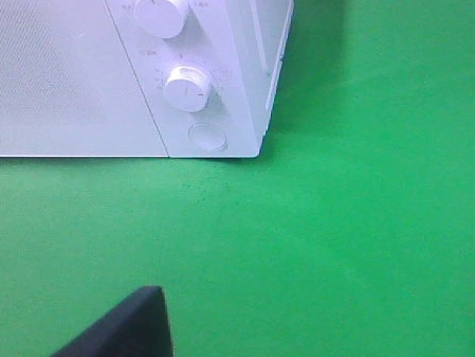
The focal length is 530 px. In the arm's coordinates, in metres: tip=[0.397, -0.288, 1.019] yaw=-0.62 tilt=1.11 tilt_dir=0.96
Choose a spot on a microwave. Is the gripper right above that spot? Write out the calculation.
Microwave: pixel (135, 39)
Spot straight below the gripper: below the image
Offset right in the image ≈ -0.135 m
Offset up in the image ≈ 0.303 m
Image right, in the arm's axes = (cos(yaw), sin(yaw)) = (cos(-0.62), sin(-0.62)) = (0.814, -0.581)
Image up, in the arm's axes = (-sin(yaw), cos(yaw)) = (0.581, 0.814)
Move = offset right * image right + offset up * image up = -0.135 * (0.814, -0.581) + 0.303 * (0.581, 0.814) = (0.066, 0.325) m
Target = tip + move = (0.397, -0.288) + (0.066, 0.325) = (0.463, 0.037) m
Distance to move = sqrt(0.066^2 + 0.325^2) = 0.332 m
Lined up (within 0.02 m)? 0.332 >= 0.02, so no
